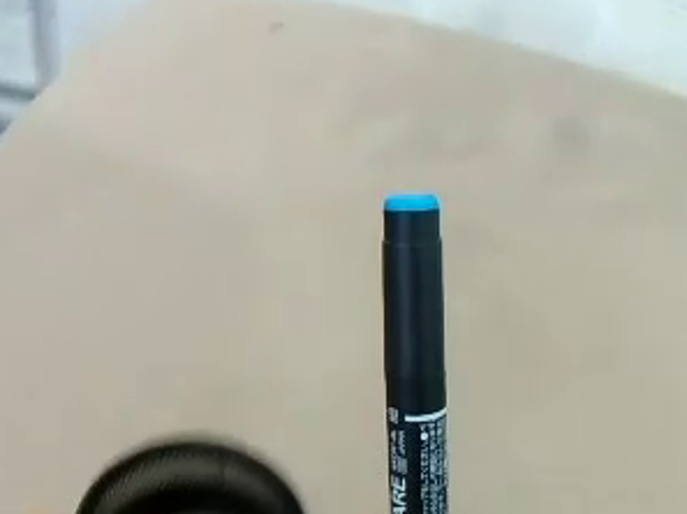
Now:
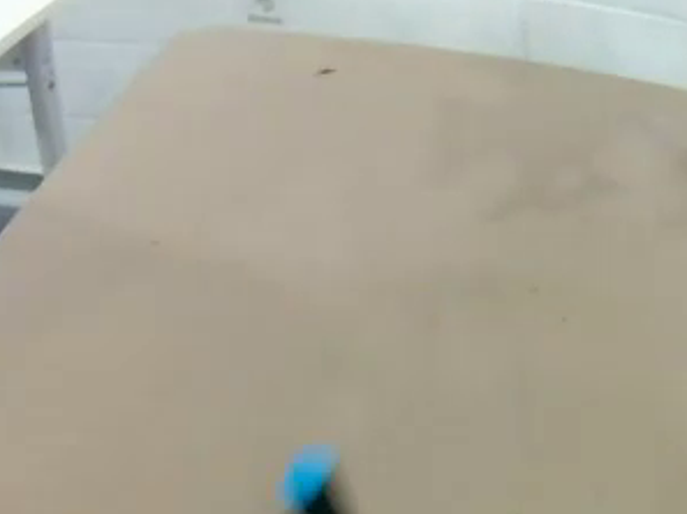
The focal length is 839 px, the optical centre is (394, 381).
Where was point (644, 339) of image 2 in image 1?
[487, 270]
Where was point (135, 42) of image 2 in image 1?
out of view
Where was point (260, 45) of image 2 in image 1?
[227, 3]
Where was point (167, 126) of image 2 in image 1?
[139, 68]
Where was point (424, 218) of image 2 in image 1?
[331, 161]
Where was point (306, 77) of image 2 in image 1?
[260, 35]
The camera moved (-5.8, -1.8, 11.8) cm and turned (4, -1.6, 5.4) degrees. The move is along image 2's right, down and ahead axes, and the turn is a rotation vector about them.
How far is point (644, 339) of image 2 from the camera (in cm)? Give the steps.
Match in image 1: (487, 270)
Lens distortion: too large to triangulate
Depth ≈ 41.2 cm
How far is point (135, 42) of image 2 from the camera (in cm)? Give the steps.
Match in image 1: out of view, so can't triangulate
Depth ≈ 163.9 cm
